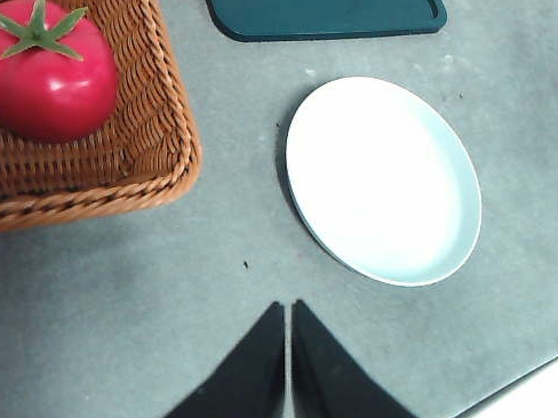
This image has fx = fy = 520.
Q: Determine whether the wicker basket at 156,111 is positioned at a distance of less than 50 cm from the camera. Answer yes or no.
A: yes
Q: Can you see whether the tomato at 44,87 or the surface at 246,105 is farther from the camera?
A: the surface at 246,105
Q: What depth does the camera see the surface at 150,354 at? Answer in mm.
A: about 327 mm
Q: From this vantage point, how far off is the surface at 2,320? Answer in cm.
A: about 30.3 cm
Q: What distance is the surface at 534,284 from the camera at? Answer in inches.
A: about 18.6 in
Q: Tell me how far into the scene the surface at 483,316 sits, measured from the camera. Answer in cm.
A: about 43.8 cm
